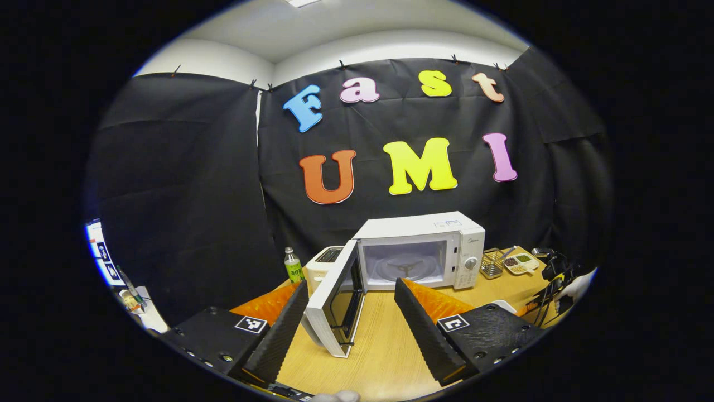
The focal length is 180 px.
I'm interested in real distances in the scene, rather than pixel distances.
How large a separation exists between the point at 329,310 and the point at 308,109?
103.5 cm

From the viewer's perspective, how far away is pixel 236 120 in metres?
0.71

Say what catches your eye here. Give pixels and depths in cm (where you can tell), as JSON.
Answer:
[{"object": "white microwave", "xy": [418, 245]}, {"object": "toaster", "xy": [326, 259], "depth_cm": 55.6}, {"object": "green bottle", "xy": [293, 265], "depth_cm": 56.7}]

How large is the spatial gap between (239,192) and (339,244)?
594 millimetres

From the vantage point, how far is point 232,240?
71.3 centimetres

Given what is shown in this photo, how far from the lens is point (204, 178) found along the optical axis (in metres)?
0.60

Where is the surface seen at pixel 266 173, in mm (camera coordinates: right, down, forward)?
(-468, -181, 858)

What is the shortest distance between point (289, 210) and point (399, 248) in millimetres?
593

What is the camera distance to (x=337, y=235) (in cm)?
88.2

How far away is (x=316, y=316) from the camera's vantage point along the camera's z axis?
21.0cm

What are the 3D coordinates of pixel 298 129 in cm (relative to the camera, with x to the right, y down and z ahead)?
(-31.2, -46.8, 88.2)

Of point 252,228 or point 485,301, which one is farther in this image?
point 252,228

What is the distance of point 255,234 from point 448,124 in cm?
119.7

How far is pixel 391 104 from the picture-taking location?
798 millimetres

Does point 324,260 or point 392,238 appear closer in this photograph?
point 392,238

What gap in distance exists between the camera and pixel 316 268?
1.646 feet

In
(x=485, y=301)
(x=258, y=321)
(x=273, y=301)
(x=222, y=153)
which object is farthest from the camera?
(x=222, y=153)

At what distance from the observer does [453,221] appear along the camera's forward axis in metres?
0.53
